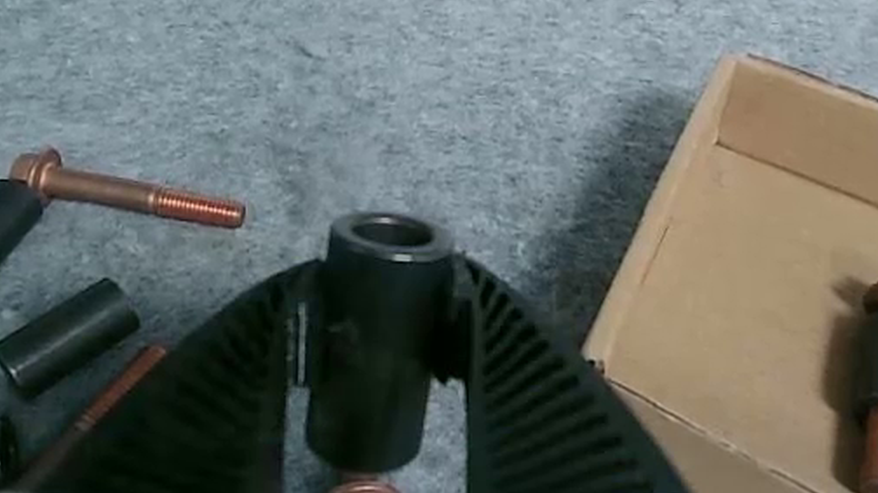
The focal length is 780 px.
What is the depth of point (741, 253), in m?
0.271
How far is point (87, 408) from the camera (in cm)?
20.7
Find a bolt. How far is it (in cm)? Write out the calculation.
Pixel: (40, 169)
Opposite edges: (14, 163), (238, 227)
Size in the image = √((238 - 14)² + (227 - 163)²) = 233 px
True size ≈ 7.5 cm
Distance = focal length · true size / size in the image = 780 · 7.5 / 233 = 25.1 cm
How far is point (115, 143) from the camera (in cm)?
28.3
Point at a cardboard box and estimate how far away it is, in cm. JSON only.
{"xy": [803, 187], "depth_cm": 29.9}
